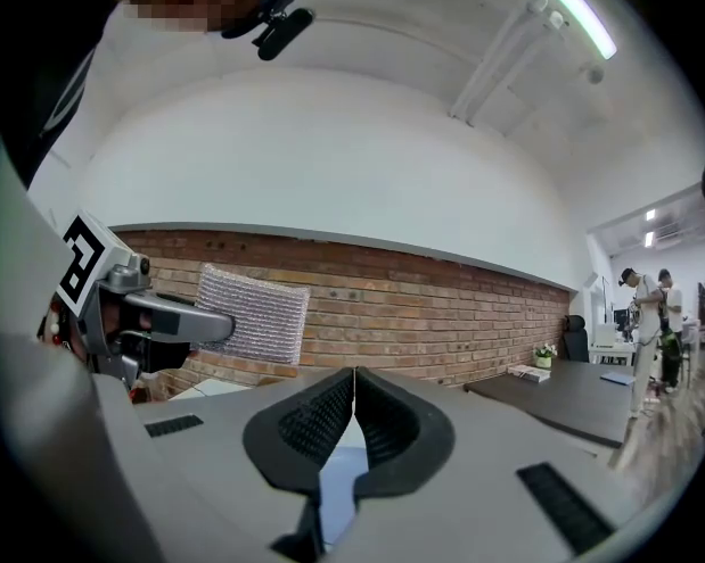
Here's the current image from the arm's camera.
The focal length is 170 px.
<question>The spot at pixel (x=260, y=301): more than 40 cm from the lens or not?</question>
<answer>No</answer>
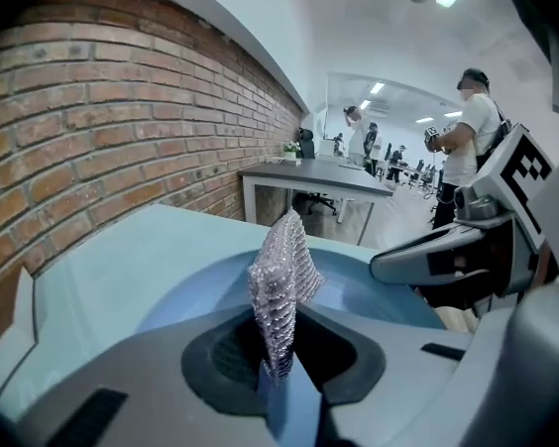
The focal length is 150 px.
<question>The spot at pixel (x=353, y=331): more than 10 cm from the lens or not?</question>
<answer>No</answer>
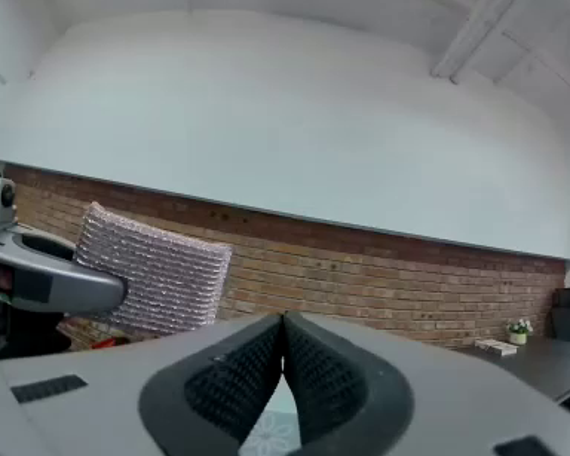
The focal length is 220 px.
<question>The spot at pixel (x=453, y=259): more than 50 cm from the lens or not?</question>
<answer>Yes</answer>
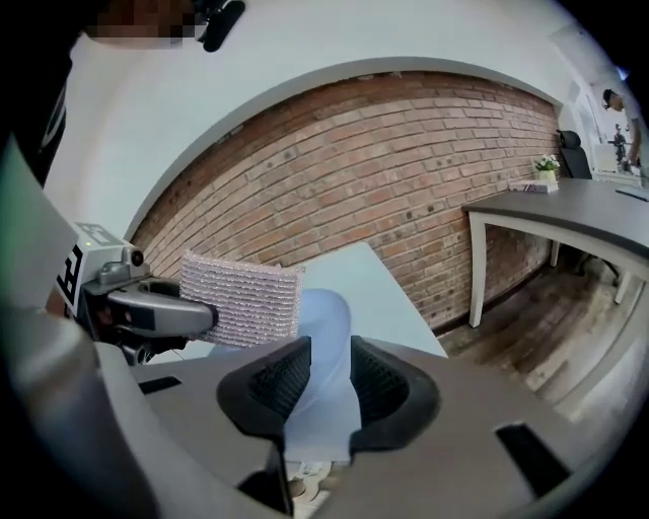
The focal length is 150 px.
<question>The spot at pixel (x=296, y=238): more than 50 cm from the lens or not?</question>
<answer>Yes</answer>
